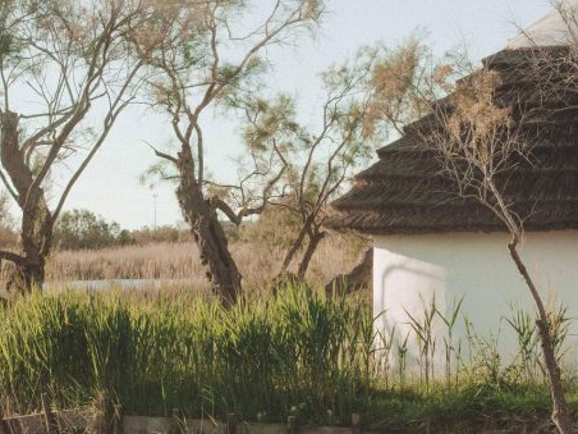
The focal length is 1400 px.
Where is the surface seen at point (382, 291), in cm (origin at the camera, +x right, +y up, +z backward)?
(116, -92, -1725)

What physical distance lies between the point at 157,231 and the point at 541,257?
33.0 metres

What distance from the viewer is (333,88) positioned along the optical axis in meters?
24.8

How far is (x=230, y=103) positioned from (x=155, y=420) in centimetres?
1081

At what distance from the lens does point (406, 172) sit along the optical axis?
55.5 ft

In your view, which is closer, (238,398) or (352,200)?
(238,398)

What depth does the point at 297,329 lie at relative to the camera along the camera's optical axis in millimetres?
14115

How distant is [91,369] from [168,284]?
484 inches

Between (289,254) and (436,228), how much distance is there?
8.02 m

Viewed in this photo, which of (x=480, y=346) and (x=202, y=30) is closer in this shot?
(x=480, y=346)

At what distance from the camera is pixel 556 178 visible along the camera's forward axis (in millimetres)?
15618

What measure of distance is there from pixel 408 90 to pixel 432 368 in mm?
3462

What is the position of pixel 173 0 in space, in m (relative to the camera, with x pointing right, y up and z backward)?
(-1.79, 3.35, -21.76)

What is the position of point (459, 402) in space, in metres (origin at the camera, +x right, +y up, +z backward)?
(1.58, -1.72, -12.94)

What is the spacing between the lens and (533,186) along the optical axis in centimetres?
1562

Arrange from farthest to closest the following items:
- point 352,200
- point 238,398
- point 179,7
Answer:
1. point 179,7
2. point 352,200
3. point 238,398

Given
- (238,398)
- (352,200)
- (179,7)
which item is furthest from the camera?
(179,7)

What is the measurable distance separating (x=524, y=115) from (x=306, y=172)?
1007 centimetres

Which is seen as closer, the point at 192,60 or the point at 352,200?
the point at 352,200

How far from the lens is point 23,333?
15450 millimetres

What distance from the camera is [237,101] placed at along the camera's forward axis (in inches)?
961

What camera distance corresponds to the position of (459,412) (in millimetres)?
12798

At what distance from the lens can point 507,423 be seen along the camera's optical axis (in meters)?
12.6
